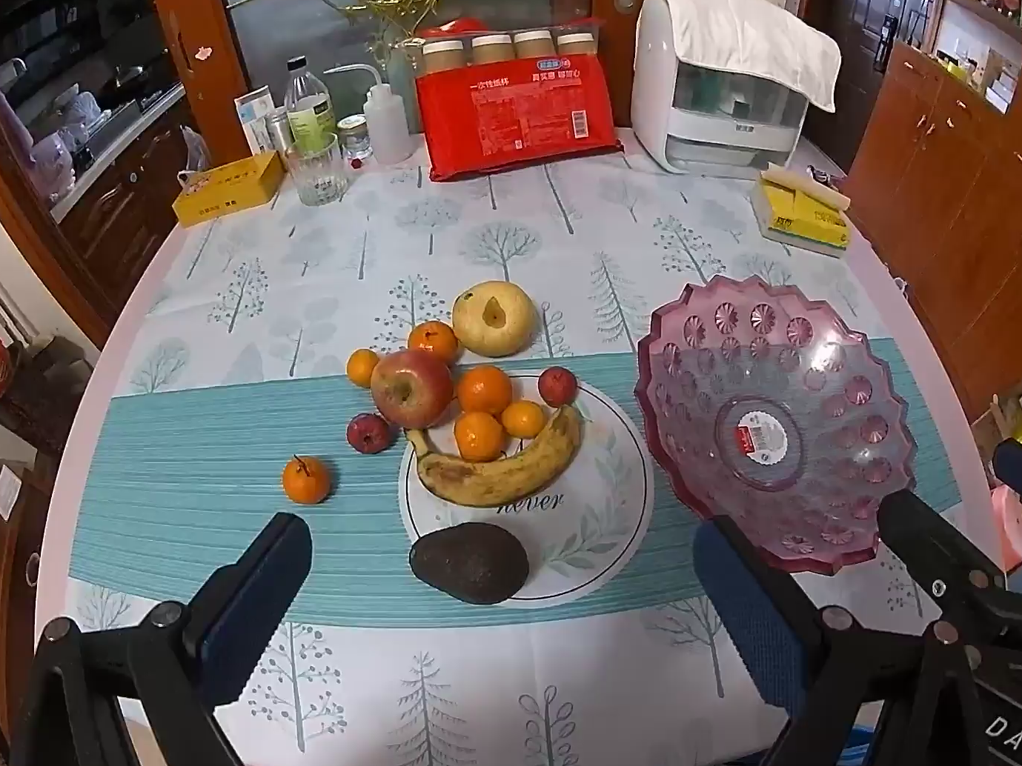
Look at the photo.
Which is nearer to us in this shot, the yellow pear seen at [493, 318] or the white plate seen at [602, 516]? Reply in plain English. Answer: Of the yellow pear seen at [493, 318] and the white plate seen at [602, 516], the shallower in depth is the white plate.
How wide does the red apple seen at [413, 387] measure? Reply in plain English. Answer: The width across the red apple seen at [413, 387] works out to 6.6 centimetres.
From where this photo was taken, how far away is the avocado seen at [469, 562]? Reply in plain English. Answer: The depth of the avocado seen at [469, 562] is 27.5 centimetres.
I'm wondering how far the white plate seen at [602, 516] is from the banana seen at [500, 473]. Reply in plain English. Answer: The distance separating the banana seen at [500, 473] and the white plate seen at [602, 516] is roughly 8.9 centimetres.
Check which of the red package seen at [519, 115] and the red apple seen at [413, 387] is farther from the camera. Reply in plain English. Answer: Of the two, the red package seen at [519, 115] and the red apple seen at [413, 387], the farther is the red package.
